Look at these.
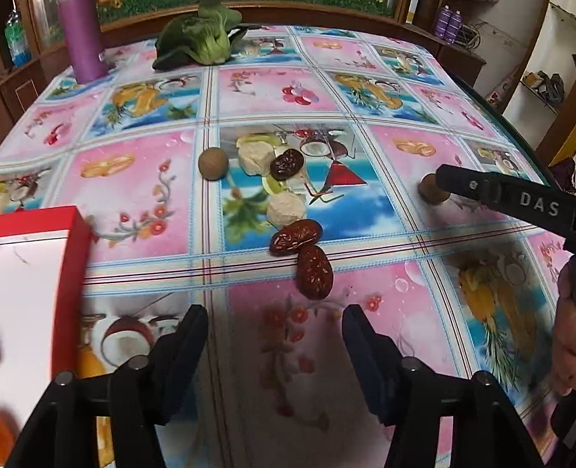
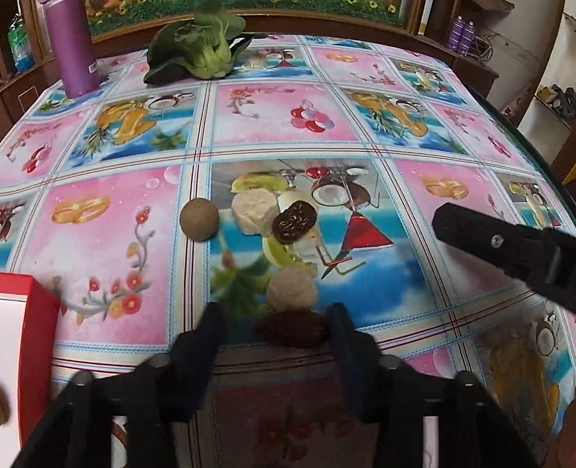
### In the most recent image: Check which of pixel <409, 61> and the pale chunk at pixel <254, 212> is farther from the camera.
Of the two, pixel <409, 61> and the pale chunk at pixel <254, 212>, the farther is pixel <409, 61>.

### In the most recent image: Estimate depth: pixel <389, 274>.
The z-distance from the camera to pixel <389, 274> is 14.6 cm.

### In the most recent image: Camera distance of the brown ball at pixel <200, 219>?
The brown ball at pixel <200, 219> appears at a camera distance of 13.6 cm.

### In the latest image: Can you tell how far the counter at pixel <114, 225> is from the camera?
Looking through the camera, the counter at pixel <114, 225> is about 14.7 cm away.

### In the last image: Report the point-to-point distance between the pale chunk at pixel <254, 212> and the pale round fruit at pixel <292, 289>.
The distance of the pale chunk at pixel <254, 212> from the pale round fruit at pixel <292, 289> is about 4.6 cm.

